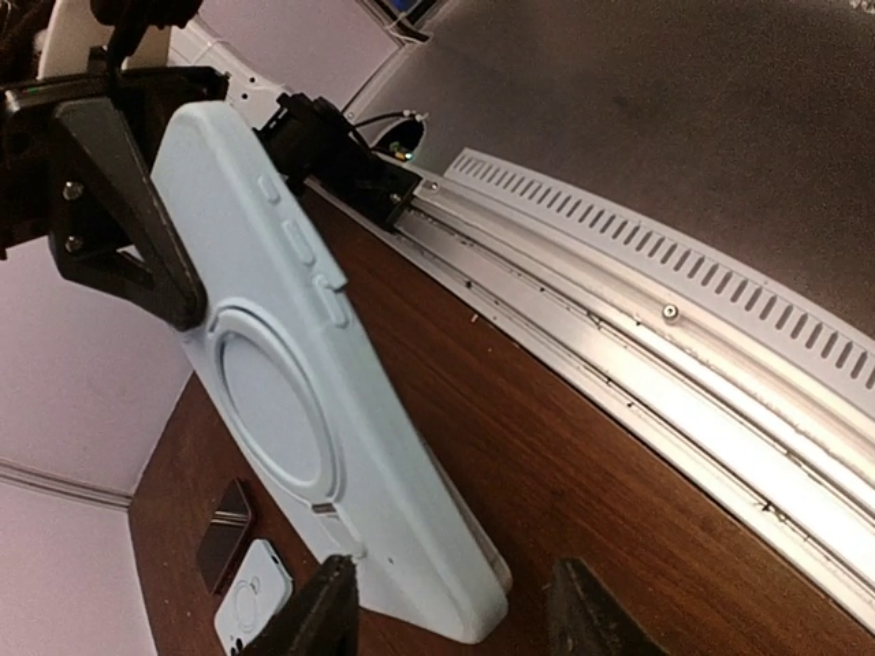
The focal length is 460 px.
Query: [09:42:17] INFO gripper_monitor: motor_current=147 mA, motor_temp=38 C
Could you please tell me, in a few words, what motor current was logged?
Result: 147 mA
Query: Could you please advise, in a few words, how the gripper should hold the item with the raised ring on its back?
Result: Firmly but gently, by its sides.
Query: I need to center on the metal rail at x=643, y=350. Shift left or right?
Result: right
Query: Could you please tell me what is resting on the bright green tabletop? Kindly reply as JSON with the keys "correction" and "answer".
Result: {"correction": "The tabletop is brown, not bright green.", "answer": "Small flat objects, one dark and one pale, are resting on it."}
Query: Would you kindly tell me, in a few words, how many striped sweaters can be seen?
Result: None are visible.
